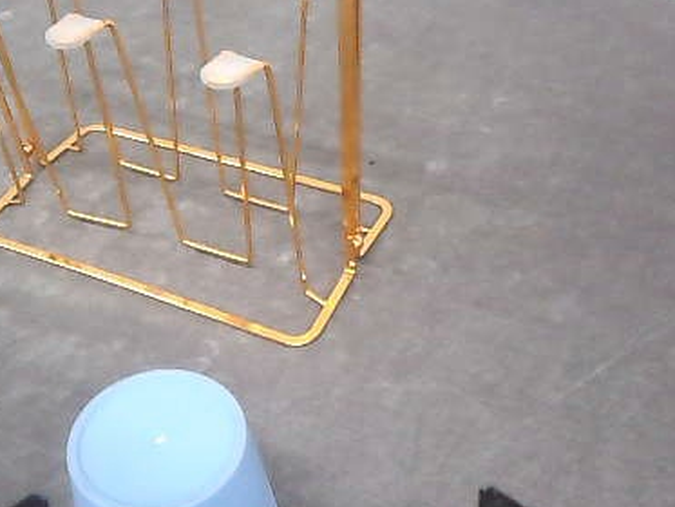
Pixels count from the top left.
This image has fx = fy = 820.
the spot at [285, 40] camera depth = 645 millimetres
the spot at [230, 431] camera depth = 247 millimetres
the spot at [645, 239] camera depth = 470 millimetres
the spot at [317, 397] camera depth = 390 millimetres
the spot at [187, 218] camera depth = 491 millimetres
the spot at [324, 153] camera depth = 537 millimetres
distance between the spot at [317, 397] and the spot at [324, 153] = 199 millimetres
